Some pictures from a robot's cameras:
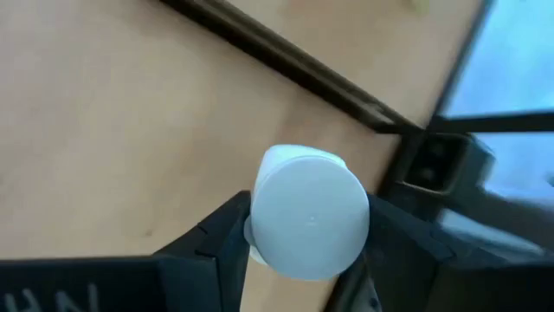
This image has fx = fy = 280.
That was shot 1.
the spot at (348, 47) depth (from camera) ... 0.165 metres.
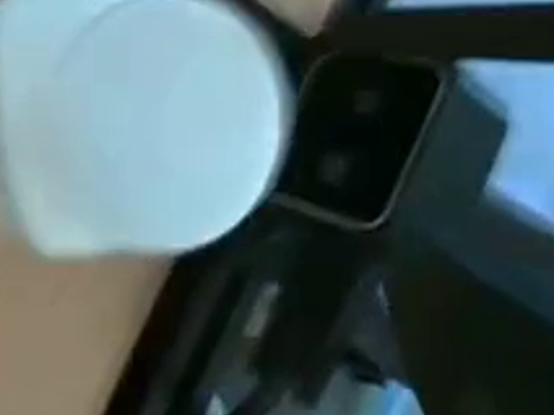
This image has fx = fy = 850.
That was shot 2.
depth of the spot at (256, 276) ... 0.232 metres.
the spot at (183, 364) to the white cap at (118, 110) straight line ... 0.122 metres.
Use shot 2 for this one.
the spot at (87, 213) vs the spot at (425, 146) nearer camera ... The spot at (87, 213).
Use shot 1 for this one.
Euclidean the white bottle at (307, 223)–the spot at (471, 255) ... 0.045 metres.
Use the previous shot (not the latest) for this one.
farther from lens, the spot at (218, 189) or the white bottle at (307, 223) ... The spot at (218, 189).
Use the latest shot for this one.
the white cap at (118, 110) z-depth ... 0.129 metres.
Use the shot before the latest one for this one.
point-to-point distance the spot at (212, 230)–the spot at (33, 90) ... 0.161 metres.
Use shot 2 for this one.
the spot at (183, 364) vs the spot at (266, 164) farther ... The spot at (183, 364).
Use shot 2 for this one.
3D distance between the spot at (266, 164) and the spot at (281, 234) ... 0.087 metres.
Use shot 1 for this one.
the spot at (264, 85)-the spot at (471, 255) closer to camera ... The spot at (471, 255).
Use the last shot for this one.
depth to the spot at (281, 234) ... 0.228 metres.
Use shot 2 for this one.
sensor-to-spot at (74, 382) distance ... 0.226 metres.
